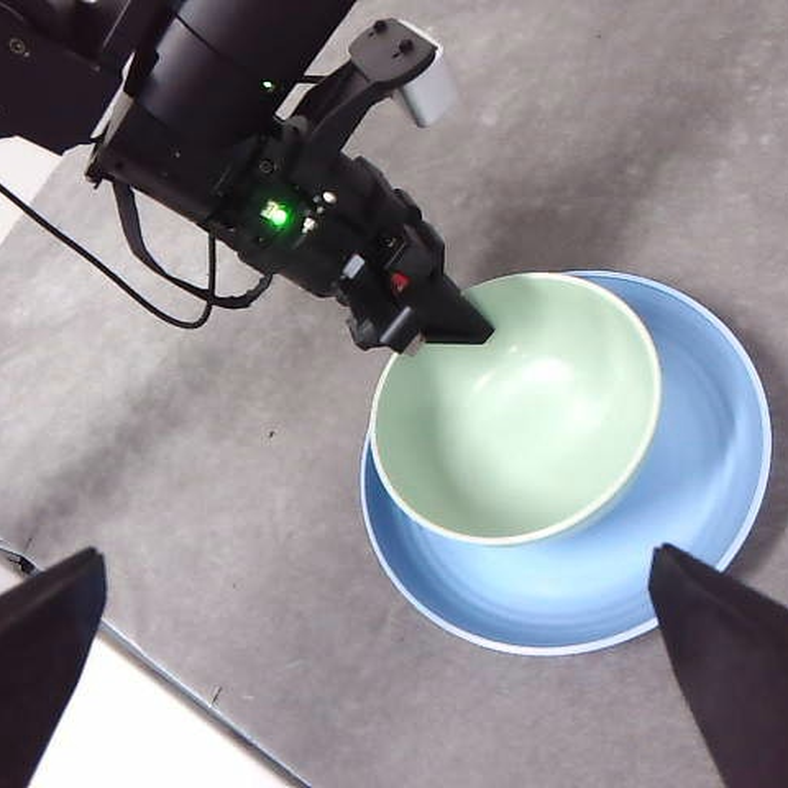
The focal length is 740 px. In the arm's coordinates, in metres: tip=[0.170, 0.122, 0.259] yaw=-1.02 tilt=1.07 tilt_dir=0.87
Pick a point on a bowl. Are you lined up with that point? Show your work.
Bowl: at (521, 412)
Going straight down, the gripper lands at: (679, 771)
Error right in the picture ≈ -0.038 m
Error up in the picture ≈ 0.168 m
Picture right, in the arm's axes = (cos(yaw), sin(yaw)) = (cos(-1.02), sin(-1.02)) = (0.523, -0.852)
Picture up, in the arm's axes = (-sin(yaw), cos(yaw)) = (0.852, 0.523)
Move = error right · picture right + error up · picture up = -0.038 · (0.523, -0.852) + 0.168 · (0.852, 0.523) = (0.123, 0.120) m
Goal = tip + move = (0.170, 0.122) + (0.123, 0.120) = (0.293, 0.242) m
Distance to move = √(0.123² + 0.120²) = 0.172 m
Lined up (within 0.02 m)? 0.172 ≥ 0.02, so no
